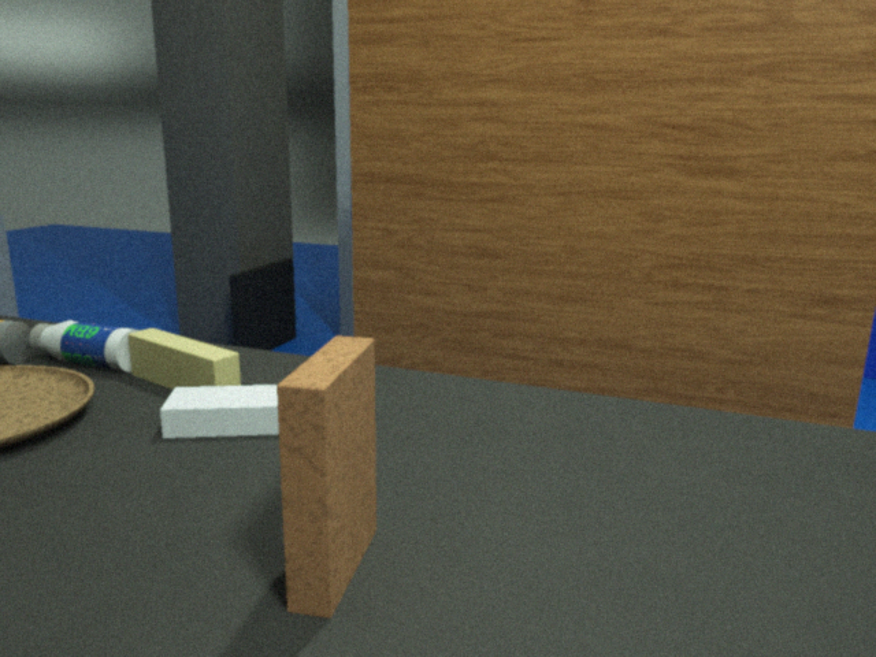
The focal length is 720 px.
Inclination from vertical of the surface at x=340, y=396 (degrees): 0
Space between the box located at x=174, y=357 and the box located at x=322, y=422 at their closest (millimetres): 241
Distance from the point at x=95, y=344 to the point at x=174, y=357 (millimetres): 108
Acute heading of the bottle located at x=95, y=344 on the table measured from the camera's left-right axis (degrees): 20
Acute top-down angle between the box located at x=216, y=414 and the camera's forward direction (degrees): 83
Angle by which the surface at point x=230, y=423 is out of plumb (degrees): 0
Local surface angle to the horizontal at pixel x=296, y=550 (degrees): 90
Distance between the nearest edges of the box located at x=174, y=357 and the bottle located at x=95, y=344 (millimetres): 7
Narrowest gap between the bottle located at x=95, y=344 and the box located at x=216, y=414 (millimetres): 130
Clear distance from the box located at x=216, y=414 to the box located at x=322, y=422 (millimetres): 147
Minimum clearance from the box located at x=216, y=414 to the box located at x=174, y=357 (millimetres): 19
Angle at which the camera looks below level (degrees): 16
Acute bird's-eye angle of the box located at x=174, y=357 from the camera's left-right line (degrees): 36
